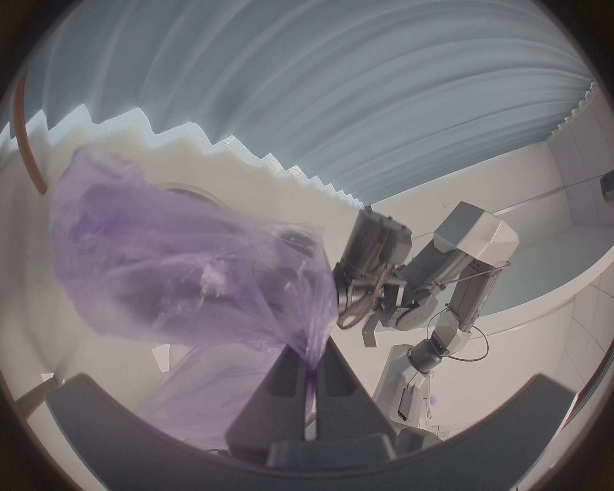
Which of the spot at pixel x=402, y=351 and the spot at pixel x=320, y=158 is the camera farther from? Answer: The spot at pixel x=320, y=158.
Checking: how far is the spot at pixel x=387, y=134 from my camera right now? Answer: Roughly 71 cm.
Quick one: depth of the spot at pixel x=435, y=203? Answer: Roughly 151 cm.
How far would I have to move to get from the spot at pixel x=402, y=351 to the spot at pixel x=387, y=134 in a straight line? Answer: Roughly 95 cm.
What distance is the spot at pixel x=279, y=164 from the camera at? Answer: Roughly 80 cm.
